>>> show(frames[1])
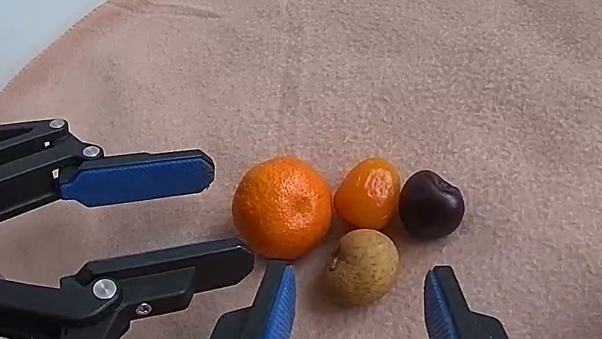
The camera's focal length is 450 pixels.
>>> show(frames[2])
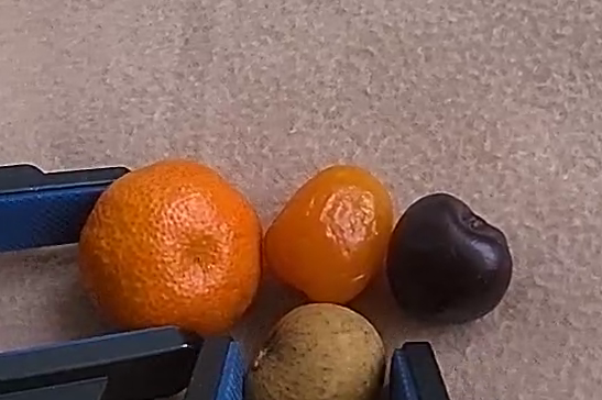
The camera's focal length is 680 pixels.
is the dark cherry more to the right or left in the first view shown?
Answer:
right
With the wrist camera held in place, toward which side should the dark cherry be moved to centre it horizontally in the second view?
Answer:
left
